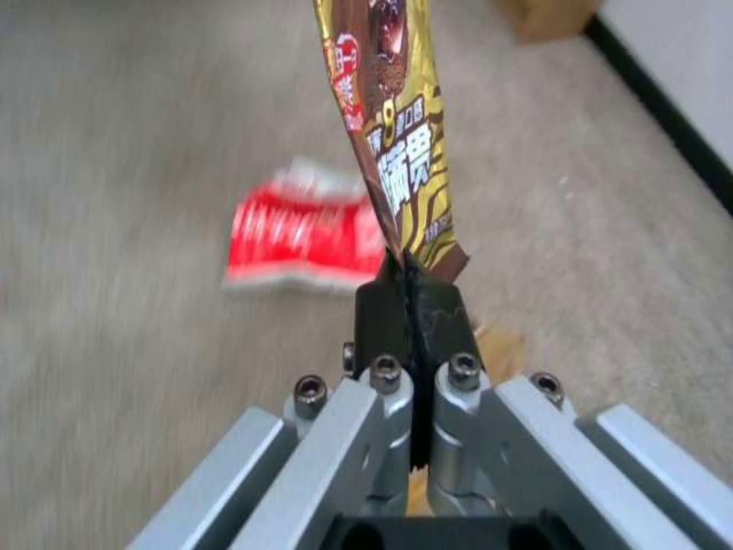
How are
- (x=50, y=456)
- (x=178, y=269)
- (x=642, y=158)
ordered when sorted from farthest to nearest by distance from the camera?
(x=642, y=158) → (x=178, y=269) → (x=50, y=456)

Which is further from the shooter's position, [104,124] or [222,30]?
[222,30]

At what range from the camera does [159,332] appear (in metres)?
0.286

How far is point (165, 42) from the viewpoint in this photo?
1.320 feet

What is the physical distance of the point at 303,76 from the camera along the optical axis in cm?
46.6

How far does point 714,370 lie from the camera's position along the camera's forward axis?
552 mm

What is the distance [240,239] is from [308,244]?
0.208ft

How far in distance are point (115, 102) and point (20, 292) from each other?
6.29 inches

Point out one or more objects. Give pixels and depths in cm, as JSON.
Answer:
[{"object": "red-and-white packet", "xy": [305, 237], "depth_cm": 35.9}, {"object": "gold-brown snack wrapper", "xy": [398, 129], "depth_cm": 13.0}]

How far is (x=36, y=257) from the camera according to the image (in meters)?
0.273

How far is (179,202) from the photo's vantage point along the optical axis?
0.334 meters

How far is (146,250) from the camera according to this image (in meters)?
0.306

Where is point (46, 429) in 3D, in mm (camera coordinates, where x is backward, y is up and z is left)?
(-237, -75, 209)

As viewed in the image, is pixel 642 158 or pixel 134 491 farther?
pixel 642 158

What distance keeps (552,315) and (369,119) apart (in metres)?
0.420

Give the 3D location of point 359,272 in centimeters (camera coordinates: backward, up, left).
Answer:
(-37.3, 0.3, 0.9)

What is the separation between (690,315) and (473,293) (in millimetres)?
426

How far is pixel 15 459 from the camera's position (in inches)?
8.92
